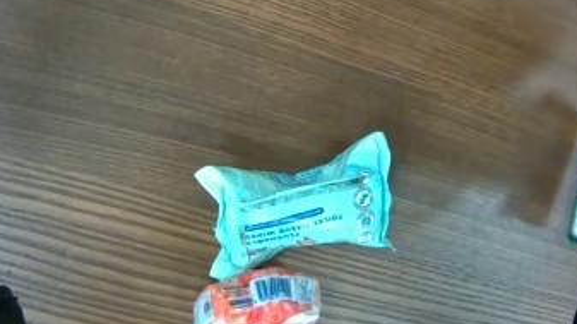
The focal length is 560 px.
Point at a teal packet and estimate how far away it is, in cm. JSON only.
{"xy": [322, 204], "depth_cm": 33.6}
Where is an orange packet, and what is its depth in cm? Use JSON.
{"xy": [257, 307], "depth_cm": 32.9}
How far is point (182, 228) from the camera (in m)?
0.358
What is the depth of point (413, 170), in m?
0.400
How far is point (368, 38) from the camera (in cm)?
37.9
